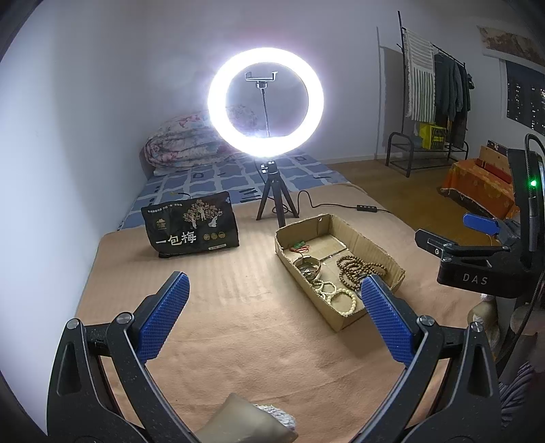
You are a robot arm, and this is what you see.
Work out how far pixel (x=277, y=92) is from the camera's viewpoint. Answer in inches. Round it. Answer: 60
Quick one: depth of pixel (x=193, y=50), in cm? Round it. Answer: 111
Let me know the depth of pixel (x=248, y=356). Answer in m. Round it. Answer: 0.29
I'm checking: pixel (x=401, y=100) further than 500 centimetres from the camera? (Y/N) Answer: N
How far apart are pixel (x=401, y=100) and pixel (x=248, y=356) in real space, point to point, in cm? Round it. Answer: 269
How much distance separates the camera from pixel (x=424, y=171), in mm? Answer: 1793
